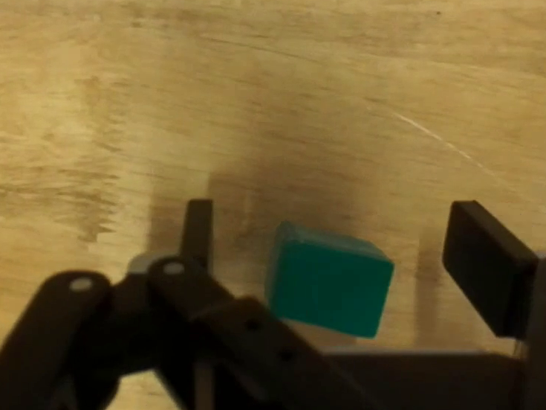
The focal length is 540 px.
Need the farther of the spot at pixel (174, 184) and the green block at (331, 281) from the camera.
the spot at pixel (174, 184)
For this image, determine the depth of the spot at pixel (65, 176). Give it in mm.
190 mm
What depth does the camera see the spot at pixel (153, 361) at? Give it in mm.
117 mm
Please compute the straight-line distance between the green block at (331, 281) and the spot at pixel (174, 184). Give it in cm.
6.6 cm
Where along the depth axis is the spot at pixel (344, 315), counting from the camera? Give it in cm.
16.5 cm
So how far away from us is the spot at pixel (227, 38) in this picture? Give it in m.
0.186 m
